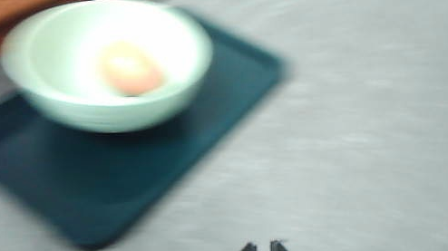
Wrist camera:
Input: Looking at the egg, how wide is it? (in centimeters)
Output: From the image, the width of the egg is estimated at 5.1 centimeters.
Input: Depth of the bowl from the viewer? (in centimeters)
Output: Seen from the camera, the bowl lies at a depth of 33.1 centimeters.
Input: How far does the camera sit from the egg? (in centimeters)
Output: The z-distance from the camera to the egg is 33.2 centimeters.
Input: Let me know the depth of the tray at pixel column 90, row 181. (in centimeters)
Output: Relative to the camera, the tray at pixel column 90, row 181 sits at a depth of 30.0 centimeters.
